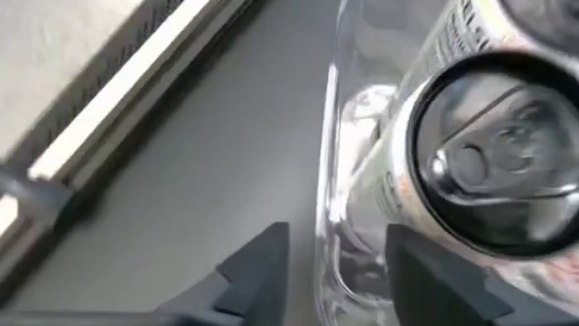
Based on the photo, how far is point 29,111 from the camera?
118.7 cm

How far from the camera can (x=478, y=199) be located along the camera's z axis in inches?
3.89

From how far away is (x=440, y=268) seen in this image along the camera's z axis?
0.247 ft

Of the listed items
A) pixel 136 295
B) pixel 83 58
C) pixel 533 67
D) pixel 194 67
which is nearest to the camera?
pixel 533 67

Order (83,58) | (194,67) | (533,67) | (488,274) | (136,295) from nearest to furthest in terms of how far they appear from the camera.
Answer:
(488,274) < (533,67) < (136,295) < (194,67) < (83,58)

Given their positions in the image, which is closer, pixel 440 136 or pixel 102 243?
pixel 440 136

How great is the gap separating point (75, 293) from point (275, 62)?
19.8 cm

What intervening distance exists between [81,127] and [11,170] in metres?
0.05

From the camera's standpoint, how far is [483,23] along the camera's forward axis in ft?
0.34

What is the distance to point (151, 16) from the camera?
0.59m

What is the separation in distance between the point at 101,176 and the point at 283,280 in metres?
0.21

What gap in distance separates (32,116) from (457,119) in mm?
1361

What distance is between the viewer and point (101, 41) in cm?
122.7

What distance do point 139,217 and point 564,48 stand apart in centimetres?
23.7

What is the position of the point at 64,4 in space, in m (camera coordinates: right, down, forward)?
(-0.715, -0.505, 1.259)

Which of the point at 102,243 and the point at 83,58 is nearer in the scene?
the point at 102,243

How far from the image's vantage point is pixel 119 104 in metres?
0.25

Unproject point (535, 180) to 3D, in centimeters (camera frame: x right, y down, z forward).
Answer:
(6.4, 0.4, 9.7)

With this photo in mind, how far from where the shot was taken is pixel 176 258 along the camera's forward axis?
244 mm

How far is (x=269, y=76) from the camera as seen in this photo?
26.7 centimetres

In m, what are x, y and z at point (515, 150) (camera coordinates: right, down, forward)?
(0.060, -0.003, 0.100)

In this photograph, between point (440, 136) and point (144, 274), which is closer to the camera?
point (440, 136)

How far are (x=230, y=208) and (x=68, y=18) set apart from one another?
1.29m
